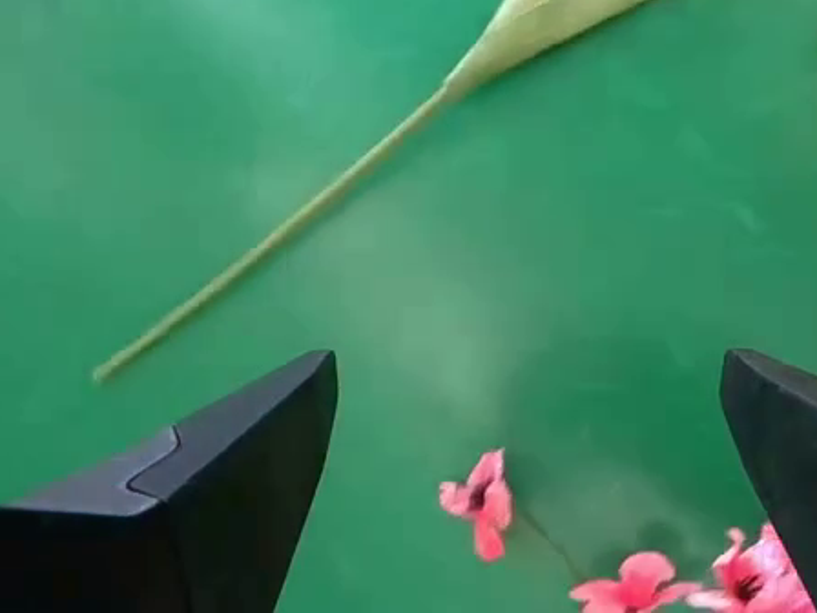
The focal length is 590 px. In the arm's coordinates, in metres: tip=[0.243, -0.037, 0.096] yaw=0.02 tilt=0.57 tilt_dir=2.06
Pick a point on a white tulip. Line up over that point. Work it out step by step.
White tulip: pixel (453, 83)
Going straight down, the gripper lands at: (600, 372)
Gap right in the picture ≈ -0.051 m
Gap up in the picture ≈ 0.109 m
Picture right, in the arm's axes = (cos(yaw), sin(yaw)) = (cos(0.02), sin(0.02)) = (1.000, 0.020)
Picture up, in the arm's axes = (-sin(yaw), cos(yaw)) = (-0.020, 1.000)
Move = gap right × picture right + gap up × picture up = -0.051 × (1.000, 0.020) + 0.109 × (-0.020, 1.000) = (-0.053, 0.108) m
Goal = tip + move = (0.243, -0.037) + (-0.053, 0.108) = (0.190, 0.071) m
Length of the move = √((-0.053)² + 0.108²) = 0.120 m
Lined up already (within 0.02 m)? 0.120 ≥ 0.02, so no
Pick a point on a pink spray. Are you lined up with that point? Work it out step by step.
Pink spray: pixel (482, 500)
Going straight down, the gripper lands at: (600, 372)
Gap right in the picture ≈ -0.040 m
Gap up in the picture ≈ -0.044 m
Picture right, in the arm's axes = (cos(yaw), sin(yaw)) = (cos(0.02), sin(0.02)) = (1.000, 0.020)
Picture up, in the arm's axes = (-sin(yaw), cos(yaw)) = (-0.020, 1.000)
Move = gap right × picture right + gap up × picture up = -0.040 × (1.000, 0.020) + (-0.044) × (-0.020, 1.000) = (-0.039, -0.045) m
Goal = tip + move = (0.243, -0.037) + (-0.039, -0.045) = (0.204, -0.082) m
Length of the move = √((-0.039)² + (-0.045)²) = 0.060 m
Lined up (within 0.02 m)? 0.060 ≥ 0.02, so no
